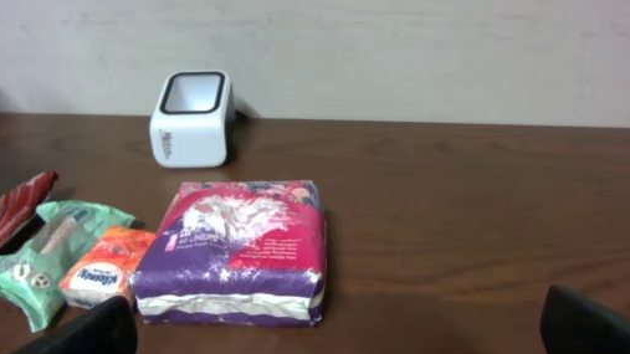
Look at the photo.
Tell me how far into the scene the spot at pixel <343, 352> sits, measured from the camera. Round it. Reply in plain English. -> The depth is 27 cm.
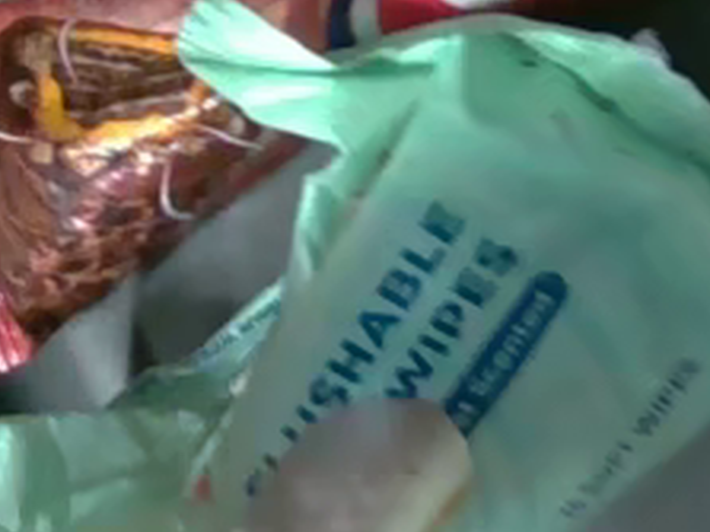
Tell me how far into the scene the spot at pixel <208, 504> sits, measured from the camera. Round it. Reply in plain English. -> The depth is 11 cm.
